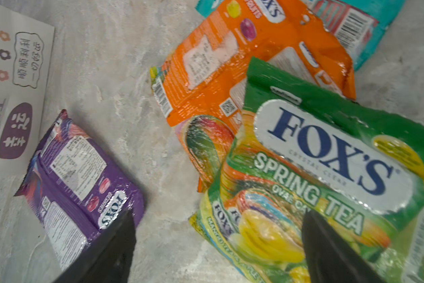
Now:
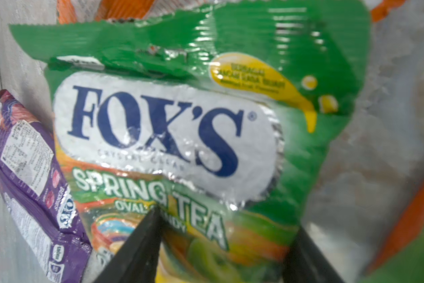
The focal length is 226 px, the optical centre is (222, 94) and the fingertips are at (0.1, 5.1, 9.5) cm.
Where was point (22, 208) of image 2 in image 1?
[62, 210]
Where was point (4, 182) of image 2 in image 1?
[47, 187]
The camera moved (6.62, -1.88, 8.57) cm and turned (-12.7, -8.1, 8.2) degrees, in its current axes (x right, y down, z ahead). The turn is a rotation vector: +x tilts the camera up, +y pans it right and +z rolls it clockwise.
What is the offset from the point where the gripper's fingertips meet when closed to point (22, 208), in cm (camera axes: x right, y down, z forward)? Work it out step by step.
In image 1: (62, 210)
Lens distortion: small
Without the rotation = (62, 210) rotated by (12.7, 8.1, -8.2) degrees = (128, 162)
Shift in x = 128 − 22 = 106 px
Pixels from centre = 128 − 222 = -94 px
Depth = (focal length × move right − pixels from centre × move ahead) ÷ shift = (226 × 6.62 − (-94) × 8.57) ÷ 106 = (1496.12 − (-805.58)) ÷ 106 = 2301.7 ÷ 106 = 21.7 cm
Right of the camera ≈ -19.2 cm
Down from the camera ≈ 10.2 cm
From the fingertips = (right, down, depth) − fingertips = (-19.2, 10.2, 21.7) − (0.1, 5.1, 9.5) = (-19.3, 5.1, 12.2) cm
Would the fingertips close on that exact spot? no
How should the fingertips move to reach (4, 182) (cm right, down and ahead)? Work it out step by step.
In image 1: (47, 187)
Lens distortion: small
Without the rotation = (47, 187) rotated by (12.7, 8.1, -8.2) degrees = (112, 145)
Shift in x = 112 − 4 = 108 px
Pixels from centre = 112 − 222 = -110 px
Depth = (focal length × move right − pixels from centre × move ahead) ÷ shift = (226 × 6.62 − (-110) × 8.57) ÷ 108 = (1496.12 − (-942.7)) ÷ 108 = 2438.82 ÷ 108 = 22.6 cm
Right of the camera ≈ -21.8 cm
Down from the camera ≈ 8.2 cm
From the fingertips = (right, down, depth) − fingertips = (-21.8, 8.2, 22.6) − (0.1, 5.1, 9.5) = (-21.9, 3.1, 13.1) cm
Would the fingertips close on that exact spot? no
